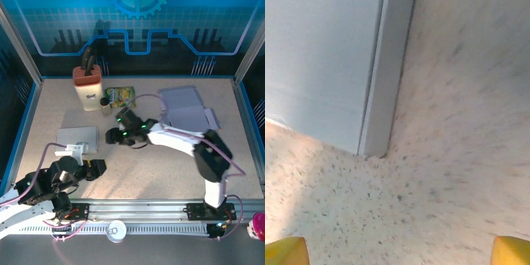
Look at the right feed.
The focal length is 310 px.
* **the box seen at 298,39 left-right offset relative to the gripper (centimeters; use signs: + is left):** 7.1
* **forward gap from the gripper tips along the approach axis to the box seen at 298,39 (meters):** 0.161
